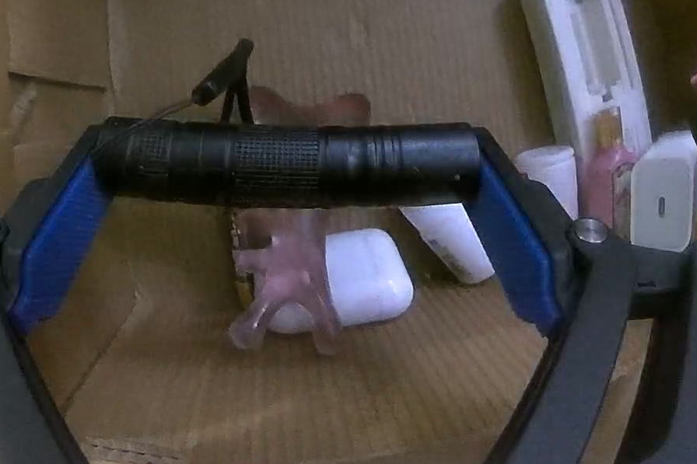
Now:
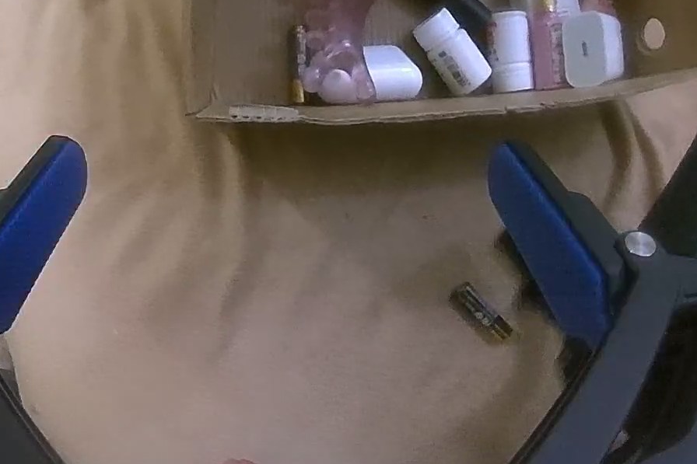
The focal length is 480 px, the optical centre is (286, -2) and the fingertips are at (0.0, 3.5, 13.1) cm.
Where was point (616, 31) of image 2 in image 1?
out of view
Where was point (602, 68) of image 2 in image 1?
[684, 232]
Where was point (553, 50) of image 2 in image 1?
[616, 205]
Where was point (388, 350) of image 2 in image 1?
out of view
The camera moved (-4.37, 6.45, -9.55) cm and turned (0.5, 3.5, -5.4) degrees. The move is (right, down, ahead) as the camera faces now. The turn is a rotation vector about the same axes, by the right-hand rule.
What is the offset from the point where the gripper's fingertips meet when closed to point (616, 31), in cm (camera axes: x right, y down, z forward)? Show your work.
Same point in image 1: out of view, so can't triangulate
Depth ≈ 23.0 cm
Right of the camera ≈ 19.1 cm
Down from the camera ≈ 1.9 cm
From the fingertips = (right, down, depth) − fingertips = (19.1, 1.9, 23.0) − (0.0, 3.5, 13.1) = (19.1, -1.6, 9.9) cm
Between the fingers? no
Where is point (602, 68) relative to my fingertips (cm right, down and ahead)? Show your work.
Same point in image 1: (684, 232)
Lens distortion: too large to triangulate
Depth ≈ 22.2 cm
Right of the camera ≈ 17.5 cm
Down from the camera ≈ 3.8 cm
From the fingertips = (right, down, depth) − fingertips = (17.5, 3.8, 22.2) − (0.0, 3.5, 13.1) = (17.5, 0.3, 9.1) cm
Between the fingers? no
